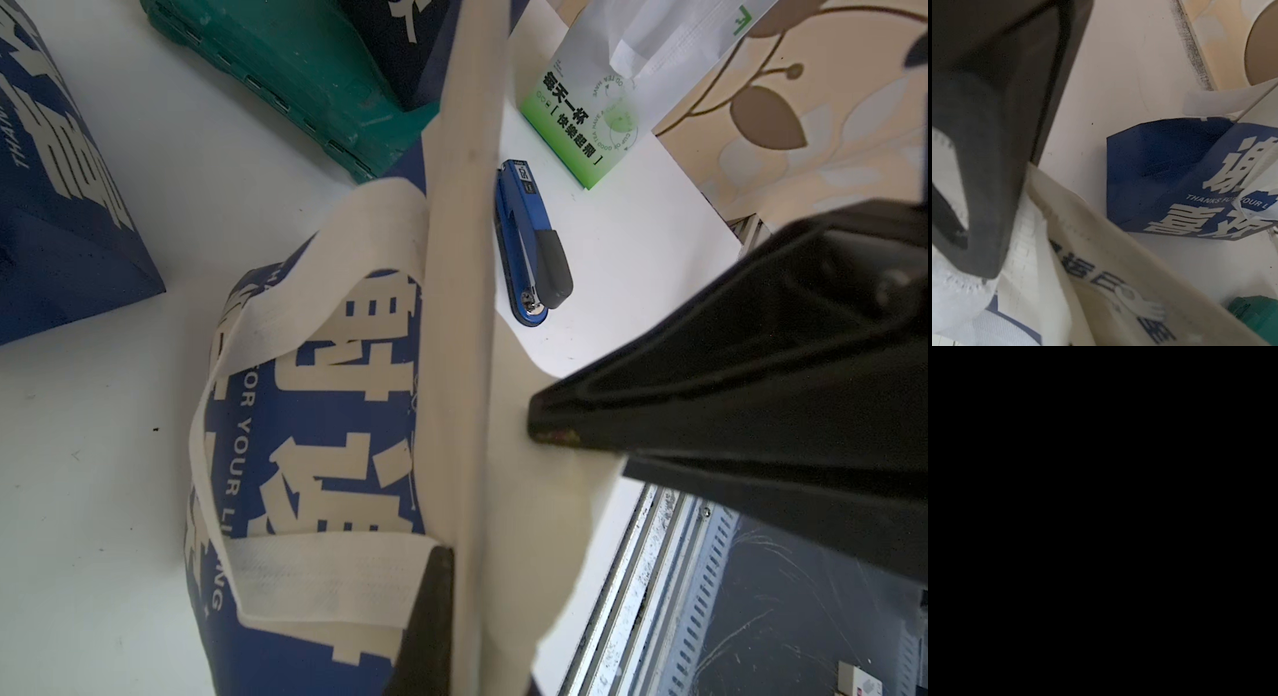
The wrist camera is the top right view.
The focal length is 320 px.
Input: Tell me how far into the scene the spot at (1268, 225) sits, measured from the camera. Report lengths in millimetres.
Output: ~400 mm
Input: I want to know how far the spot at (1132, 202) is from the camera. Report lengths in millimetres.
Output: ~349 mm
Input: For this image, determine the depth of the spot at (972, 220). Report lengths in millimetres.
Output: ~80 mm
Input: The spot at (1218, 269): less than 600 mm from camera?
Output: yep
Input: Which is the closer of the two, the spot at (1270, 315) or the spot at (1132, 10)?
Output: the spot at (1270, 315)
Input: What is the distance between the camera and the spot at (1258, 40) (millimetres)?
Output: ~518 mm
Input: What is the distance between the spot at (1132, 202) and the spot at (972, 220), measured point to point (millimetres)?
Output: ~276 mm
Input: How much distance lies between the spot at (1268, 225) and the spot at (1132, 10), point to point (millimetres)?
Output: ~339 mm
